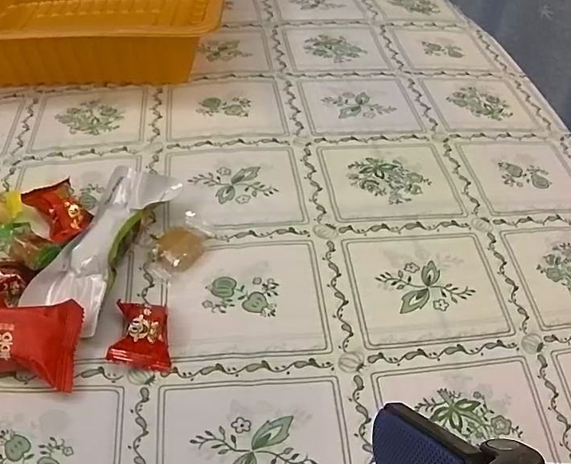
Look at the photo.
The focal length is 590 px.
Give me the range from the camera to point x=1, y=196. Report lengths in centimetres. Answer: about 33.8 cm
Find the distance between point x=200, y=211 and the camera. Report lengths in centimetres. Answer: about 35.1 cm
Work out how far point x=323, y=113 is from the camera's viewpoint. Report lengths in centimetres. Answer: about 43.2 cm
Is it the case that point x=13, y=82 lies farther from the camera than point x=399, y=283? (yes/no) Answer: yes
